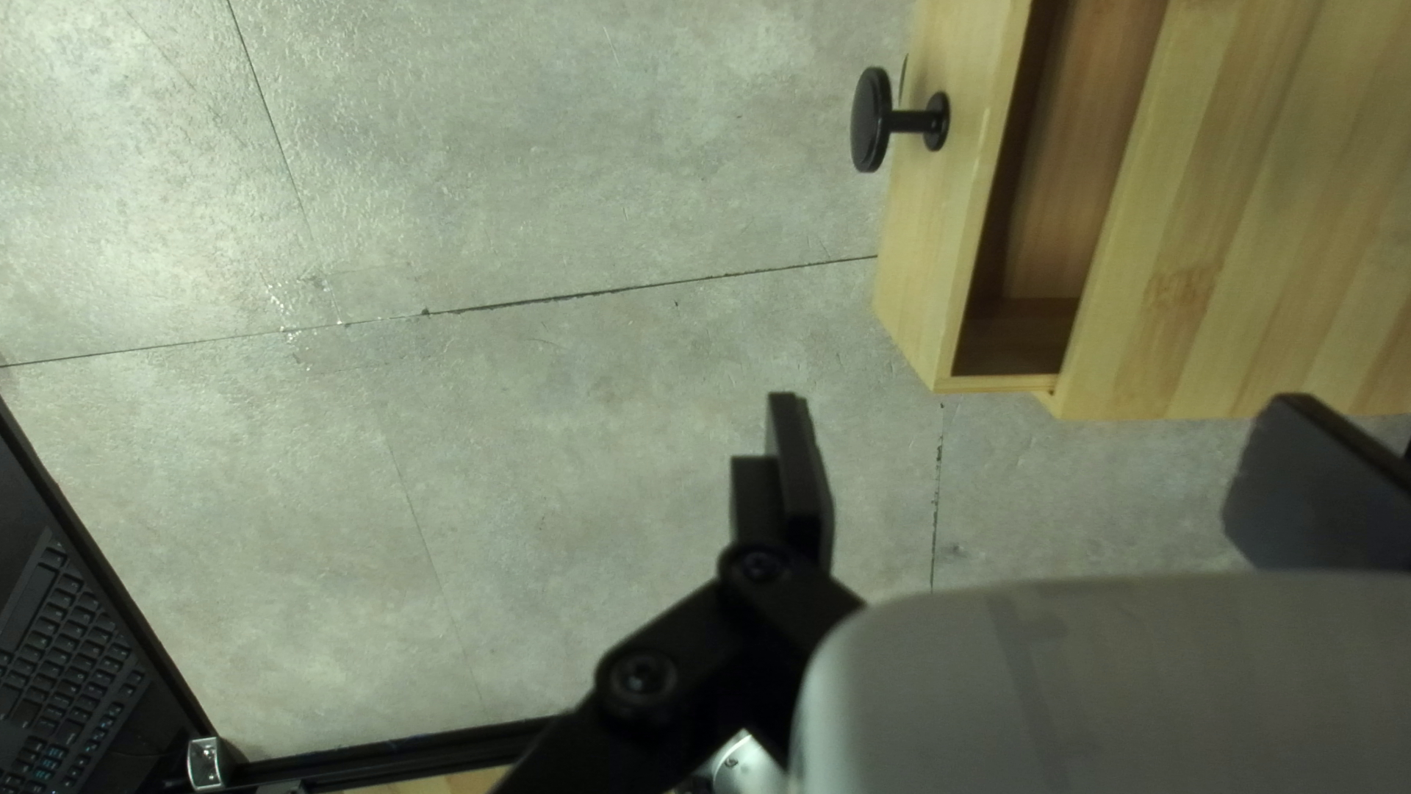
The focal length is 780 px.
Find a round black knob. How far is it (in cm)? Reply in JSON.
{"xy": [870, 121], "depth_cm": 23.4}
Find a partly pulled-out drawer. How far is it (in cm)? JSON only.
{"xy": [909, 250], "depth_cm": 27.5}
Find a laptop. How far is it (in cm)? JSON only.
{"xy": [65, 678], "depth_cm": 69.1}
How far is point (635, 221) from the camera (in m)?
0.37
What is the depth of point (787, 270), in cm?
39.1
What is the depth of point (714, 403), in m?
0.43
